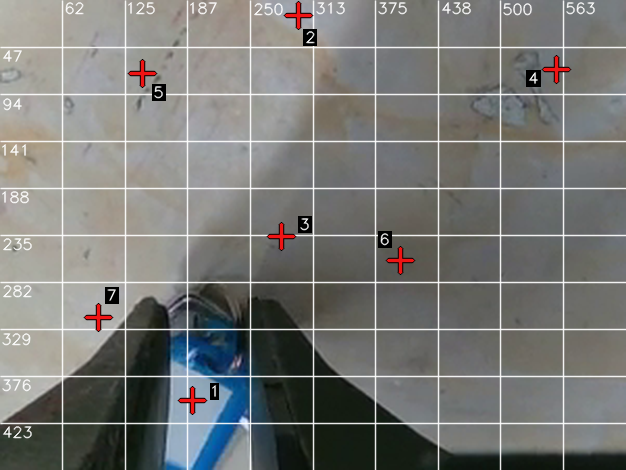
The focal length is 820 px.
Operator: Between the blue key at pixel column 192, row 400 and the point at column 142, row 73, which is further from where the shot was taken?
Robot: the blue key at pixel column 192, row 400
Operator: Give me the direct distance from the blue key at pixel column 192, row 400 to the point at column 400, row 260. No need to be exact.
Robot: approx. 53 mm
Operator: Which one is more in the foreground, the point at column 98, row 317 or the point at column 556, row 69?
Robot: the point at column 556, row 69
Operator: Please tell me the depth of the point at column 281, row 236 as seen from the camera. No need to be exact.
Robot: approx. 143 mm
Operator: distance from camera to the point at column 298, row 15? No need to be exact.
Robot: approx. 125 mm
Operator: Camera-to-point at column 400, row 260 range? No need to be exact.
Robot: approx. 140 mm
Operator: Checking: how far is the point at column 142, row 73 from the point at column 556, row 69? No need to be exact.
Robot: approx. 66 mm
